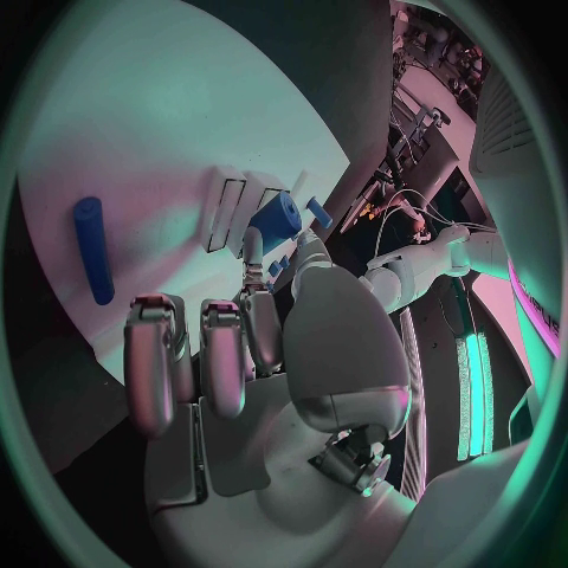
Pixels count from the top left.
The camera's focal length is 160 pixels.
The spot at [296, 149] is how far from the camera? ~13.2 centimeters
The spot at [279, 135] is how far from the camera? ~10.6 centimeters
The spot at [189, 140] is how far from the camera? ~6.3 centimeters
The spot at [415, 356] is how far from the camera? ~190.3 centimeters
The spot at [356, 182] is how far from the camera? ~41.6 centimeters
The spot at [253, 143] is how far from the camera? ~9.6 centimeters
